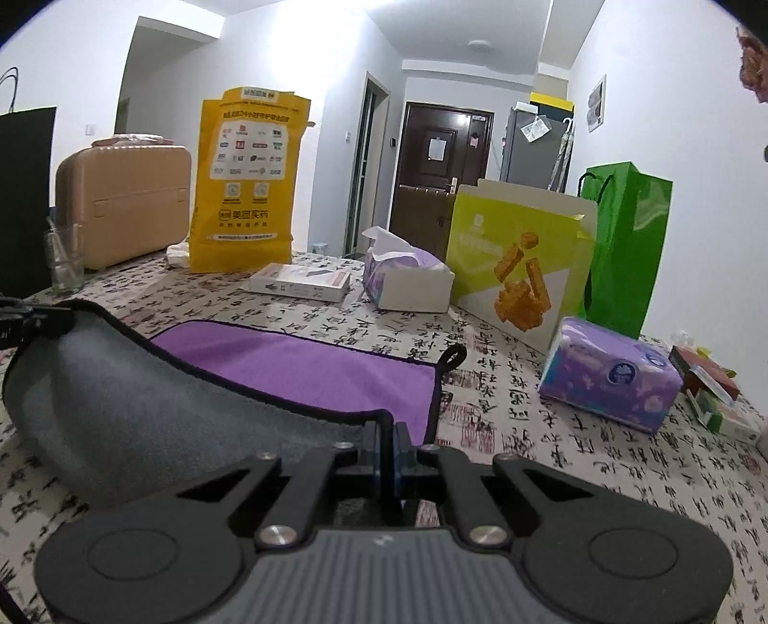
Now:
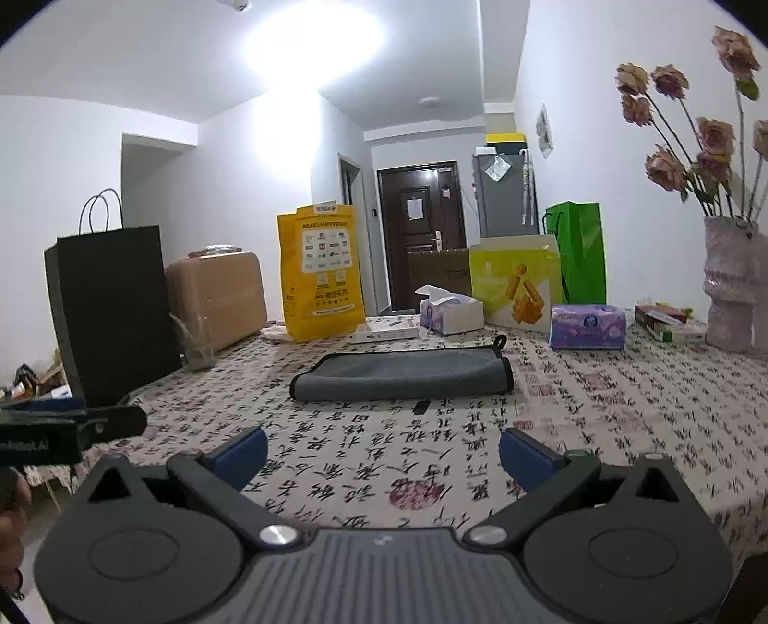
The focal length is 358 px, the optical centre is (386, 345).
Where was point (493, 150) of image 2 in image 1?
[535, 109]
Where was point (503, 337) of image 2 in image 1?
[461, 349]
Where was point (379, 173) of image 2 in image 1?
[409, 105]
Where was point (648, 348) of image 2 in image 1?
[688, 441]
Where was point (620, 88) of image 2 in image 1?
[744, 40]
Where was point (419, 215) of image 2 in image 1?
[439, 157]
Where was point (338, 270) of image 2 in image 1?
[259, 182]
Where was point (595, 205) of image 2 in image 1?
[667, 184]
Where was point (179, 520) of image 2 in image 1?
on the gripper
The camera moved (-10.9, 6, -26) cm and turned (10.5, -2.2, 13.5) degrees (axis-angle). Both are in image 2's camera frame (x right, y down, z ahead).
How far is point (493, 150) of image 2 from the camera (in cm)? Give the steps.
In image 1: (535, 109)
Lens distortion: too large to triangulate
Estimated depth: about 287.0 cm
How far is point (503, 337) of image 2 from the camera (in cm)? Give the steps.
In image 1: (461, 349)
Lens distortion: small
Corrected for the turn = (461, 349) rotated by (-10.5, 2.2, -13.5) degrees = (483, 395)
Parallax in y = 395 - 337 = 58 px
Pixels from centre = 395 - 345 = 50 px
Depth = (focal length * move down - pixels from centre * move ahead) / parallax = (358 * 6 - 50 * (-26)) / 58 = (2148 - (-1300)) / 58 = 3448 / 58 = 59.4 cm
